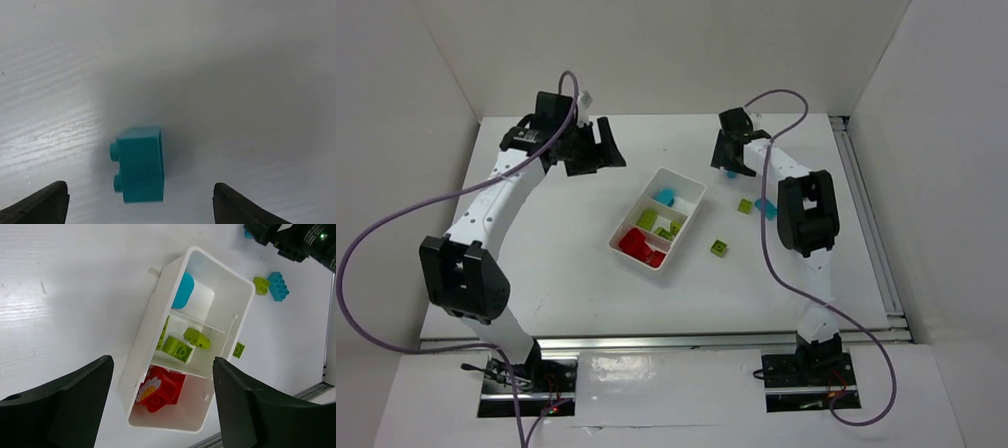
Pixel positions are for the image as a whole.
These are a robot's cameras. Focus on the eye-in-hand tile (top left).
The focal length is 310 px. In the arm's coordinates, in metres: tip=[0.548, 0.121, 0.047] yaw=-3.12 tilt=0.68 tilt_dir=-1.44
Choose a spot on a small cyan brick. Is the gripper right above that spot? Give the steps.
Small cyan brick: at (141, 174)
Where the gripper would land: (138, 189)
Gap right in the image: about 0.002 m
Gap up in the image: about 0.008 m
Image right, in the arm's axes = (cos(yaw), sin(yaw)) = (cos(-3.12), sin(-3.12)) = (-1.000, -0.022)
Image up, in the arm's axes = (-sin(yaw), cos(yaw)) = (0.022, -1.000)
Move = gap right * image right + gap up * image up = 0.002 * (-1.000, -0.022) + 0.008 * (0.022, -1.000) = (-0.002, -0.008) m
New position = tip + move = (0.548, 0.121) + (-0.002, -0.008) = (0.546, 0.113) m
Distance to move = sqrt((-0.002)^2 + (-0.008)^2) = 0.008 m
Lined up (within 0.02 m)? 0.008 < 0.02, so yes
